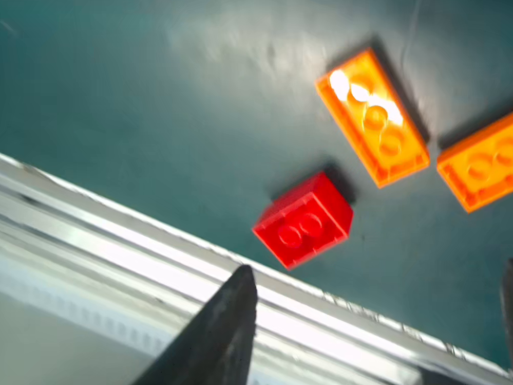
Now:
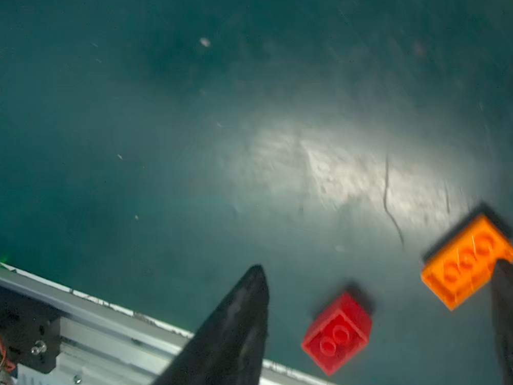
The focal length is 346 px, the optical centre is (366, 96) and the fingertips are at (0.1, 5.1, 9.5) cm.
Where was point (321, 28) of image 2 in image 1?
out of view
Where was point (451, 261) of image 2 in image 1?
[483, 152]
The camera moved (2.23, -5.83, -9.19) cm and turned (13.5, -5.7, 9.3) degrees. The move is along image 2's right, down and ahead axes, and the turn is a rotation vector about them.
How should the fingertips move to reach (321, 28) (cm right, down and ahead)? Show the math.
In image 1: out of view, so can't triangulate
Depth: about 25.2 cm
Right of the camera: about -3.3 cm
Down from the camera: about -4.6 cm
From the fingertips = (right, down, depth) - fingertips = (-3.3, -4.6, 25.2) - (0.1, 5.1, 9.5) = (-3.4, -9.7, 15.7) cm
Is that point where the fingertips would close? no
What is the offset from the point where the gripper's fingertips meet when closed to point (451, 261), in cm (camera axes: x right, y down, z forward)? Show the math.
In image 1: (483, 152)
Lens distortion: small
With the camera's turn undone = (483, 152) rotated by (-13.5, 5.7, -9.3) degrees = (547, 219)
Disparity in x = 547 - 451 = 96 px
Pixels from centre = 547 - 366 = 181 px
Depth = (focal length * move right - pixels from centre * move ahead) / disparity = (346 * 2.23 - 181 * (-9.19)) / 96 = (771.58 - (-1663.39)) / 96 = 2434.97 / 96 = 25.4 cm
Right of the camera: about 6.2 cm
Down from the camera: about 11.3 cm
From the fingertips = (right, down, depth) - fingertips = (6.2, 11.3, 25.4) - (0.1, 5.1, 9.5) = (6.1, 6.2, 15.9) cm
Is that point where the fingertips would close? no
